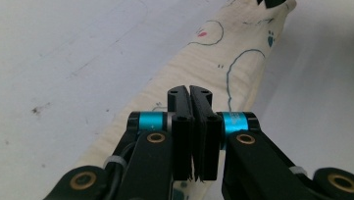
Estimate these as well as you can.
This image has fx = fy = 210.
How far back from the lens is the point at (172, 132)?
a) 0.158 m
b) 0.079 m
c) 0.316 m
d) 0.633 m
b) 0.079 m
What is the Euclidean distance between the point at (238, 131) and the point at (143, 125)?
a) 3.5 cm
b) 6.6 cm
a) 3.5 cm
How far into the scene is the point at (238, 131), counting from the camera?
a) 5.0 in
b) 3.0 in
b) 3.0 in
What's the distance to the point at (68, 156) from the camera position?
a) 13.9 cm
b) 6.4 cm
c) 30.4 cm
a) 13.9 cm
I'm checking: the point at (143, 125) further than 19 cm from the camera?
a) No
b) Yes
a) No
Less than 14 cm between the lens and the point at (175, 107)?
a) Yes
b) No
a) Yes
